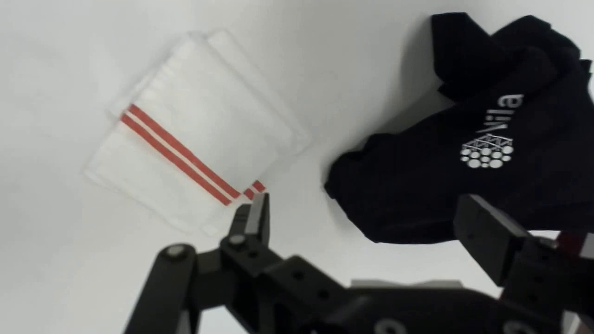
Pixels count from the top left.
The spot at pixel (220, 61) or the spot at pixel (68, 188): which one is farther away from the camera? the spot at pixel (68, 188)
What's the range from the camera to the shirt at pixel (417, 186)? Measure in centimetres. about 34.6 cm
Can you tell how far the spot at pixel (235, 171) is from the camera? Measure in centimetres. about 36.0 cm
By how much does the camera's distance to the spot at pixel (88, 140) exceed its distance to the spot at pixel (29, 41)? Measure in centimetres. about 4.5 cm
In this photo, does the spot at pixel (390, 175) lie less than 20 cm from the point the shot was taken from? no
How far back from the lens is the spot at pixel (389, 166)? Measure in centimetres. about 35.4 cm
